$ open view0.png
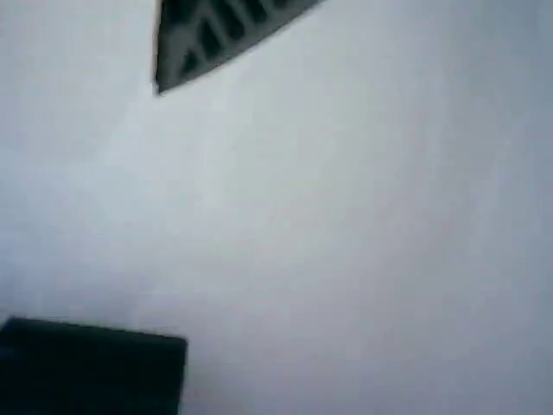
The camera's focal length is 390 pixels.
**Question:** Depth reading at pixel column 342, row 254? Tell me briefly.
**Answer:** 213 mm, roughly.

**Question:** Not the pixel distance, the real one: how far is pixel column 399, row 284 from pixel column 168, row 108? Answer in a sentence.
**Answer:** The distance is about 156 mm.

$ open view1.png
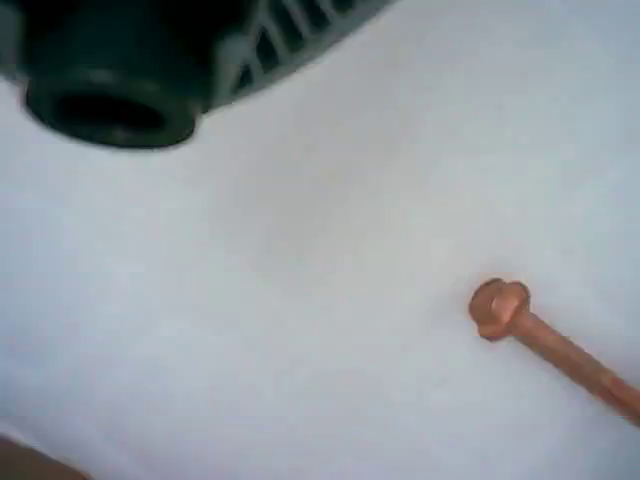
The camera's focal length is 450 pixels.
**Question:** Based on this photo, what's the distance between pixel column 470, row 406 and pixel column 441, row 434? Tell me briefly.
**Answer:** ~25 mm

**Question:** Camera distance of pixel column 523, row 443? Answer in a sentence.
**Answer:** Its depth is about 265 mm.

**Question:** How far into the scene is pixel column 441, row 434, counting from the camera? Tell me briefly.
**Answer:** Approximately 260 mm.

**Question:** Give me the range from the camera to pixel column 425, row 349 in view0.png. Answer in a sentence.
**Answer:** I'd say 221 mm.

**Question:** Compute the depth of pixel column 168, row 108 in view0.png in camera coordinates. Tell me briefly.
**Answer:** 200 mm.

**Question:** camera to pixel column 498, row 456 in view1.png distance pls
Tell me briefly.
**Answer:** Maybe 260 mm.

